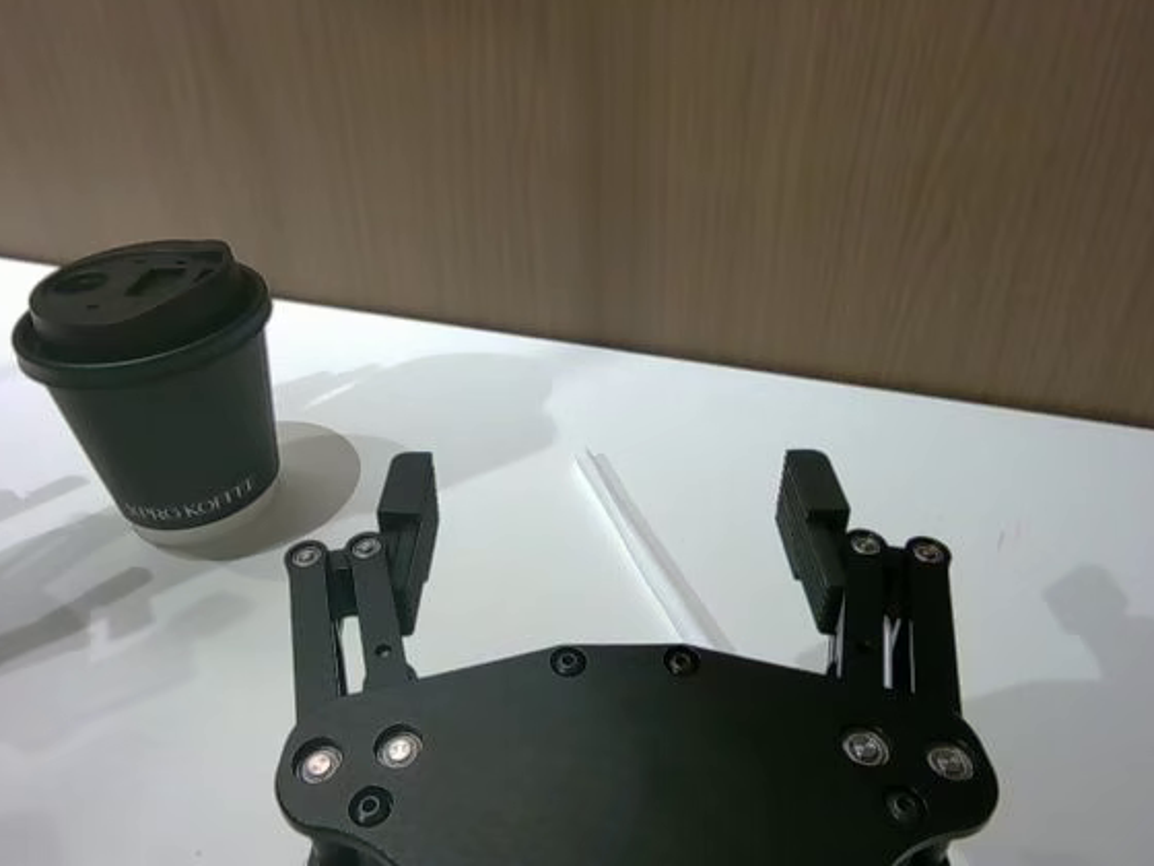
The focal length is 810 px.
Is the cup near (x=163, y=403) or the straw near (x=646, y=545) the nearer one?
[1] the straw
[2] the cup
2
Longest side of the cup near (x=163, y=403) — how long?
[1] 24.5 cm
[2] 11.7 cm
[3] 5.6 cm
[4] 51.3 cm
2
